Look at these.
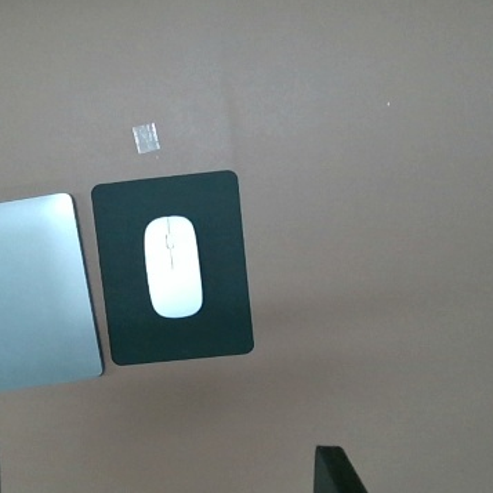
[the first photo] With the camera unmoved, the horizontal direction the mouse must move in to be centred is right.
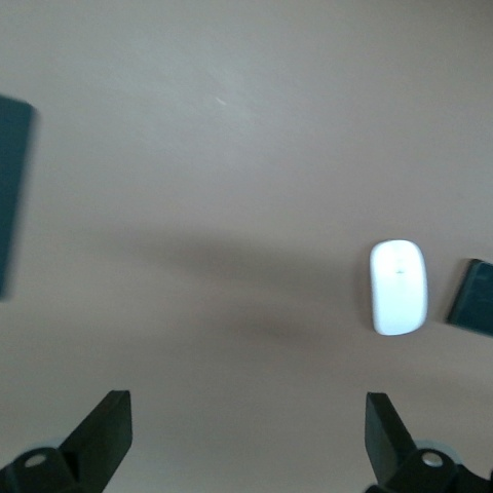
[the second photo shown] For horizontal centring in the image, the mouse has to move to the left.
